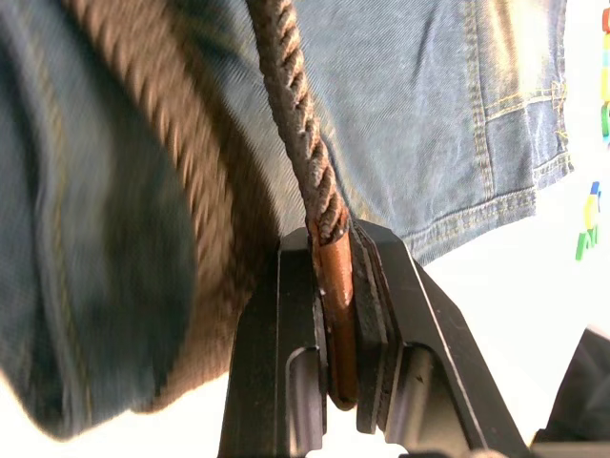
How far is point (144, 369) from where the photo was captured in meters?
0.106

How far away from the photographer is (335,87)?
0.165 m

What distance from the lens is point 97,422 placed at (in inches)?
4.09

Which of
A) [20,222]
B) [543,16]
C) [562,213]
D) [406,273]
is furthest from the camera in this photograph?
[562,213]

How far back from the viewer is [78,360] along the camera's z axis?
0.100 m

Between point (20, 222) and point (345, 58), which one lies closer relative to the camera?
point (20, 222)

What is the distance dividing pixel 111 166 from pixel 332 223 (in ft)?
0.229

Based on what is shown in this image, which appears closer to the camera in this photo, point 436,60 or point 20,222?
point 20,222

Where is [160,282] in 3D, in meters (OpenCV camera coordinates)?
(-0.040, 0.015, 0.103)

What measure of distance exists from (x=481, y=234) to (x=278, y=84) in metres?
0.243

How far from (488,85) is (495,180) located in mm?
65

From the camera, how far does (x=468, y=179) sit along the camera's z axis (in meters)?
0.246

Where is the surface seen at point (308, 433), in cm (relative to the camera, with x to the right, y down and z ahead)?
(0.0, 3.4, 6.1)

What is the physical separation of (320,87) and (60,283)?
0.120m

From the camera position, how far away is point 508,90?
10.43 inches

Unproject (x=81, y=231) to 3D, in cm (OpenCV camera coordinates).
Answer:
(-6.1, 0.1, 9.9)

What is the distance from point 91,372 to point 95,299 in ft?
0.067

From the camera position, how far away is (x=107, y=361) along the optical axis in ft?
0.337

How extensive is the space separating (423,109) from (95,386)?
20.0 cm

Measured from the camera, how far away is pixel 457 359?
0.057 m

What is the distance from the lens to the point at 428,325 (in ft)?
0.198

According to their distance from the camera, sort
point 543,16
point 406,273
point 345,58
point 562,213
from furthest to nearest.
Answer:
point 562,213
point 543,16
point 345,58
point 406,273

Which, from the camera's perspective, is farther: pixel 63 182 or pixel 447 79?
pixel 447 79
